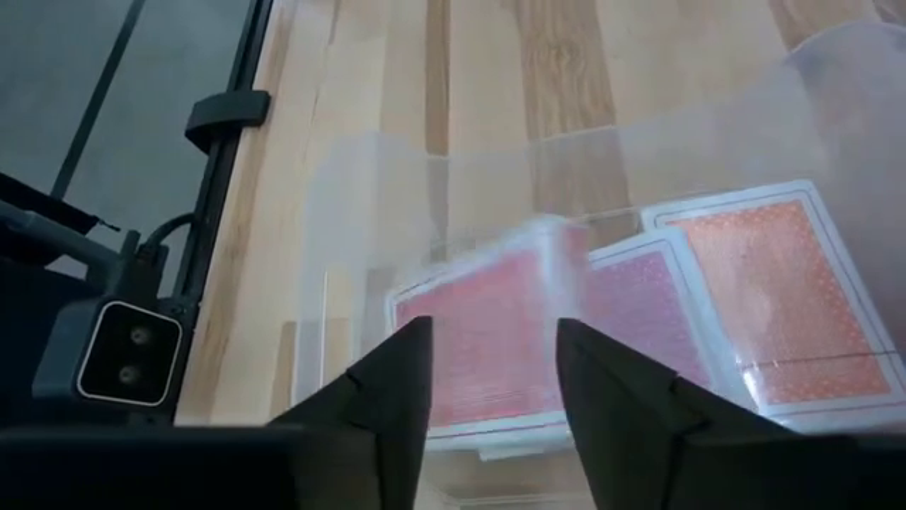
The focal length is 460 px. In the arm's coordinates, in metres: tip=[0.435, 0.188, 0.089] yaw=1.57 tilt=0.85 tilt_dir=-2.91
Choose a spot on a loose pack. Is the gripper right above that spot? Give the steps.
Loose pack: at (487, 333)
Going straight down, the gripper lands at: (522, 377)
Gap right in the picture ~ -0.011 m
Gap up in the picture ~ 0.016 m
Picture right, in the arm's axes = (cos(yaw), sin(yaw)) = (cos(1.57), sin(1.57)) = (0.001, 1.000)
Picture up, in the arm's axes = (-sin(yaw), cos(yaw)) = (-1.000, 0.001)
Move = gap right * picture right + gap up * picture up = -0.011 * (0.001, 1.000) + 0.016 * (-1.000, 0.001) = (-0.016, -0.011) m
Target = tip + move = (0.435, 0.188) + (-0.016, -0.011) = (0.419, 0.177) m
Length of the move = sqrt((-0.016)**2 + (-0.011)**2) = 0.019 m
Lined up (within 0.02 m)? 0.019 < 0.02, so yes
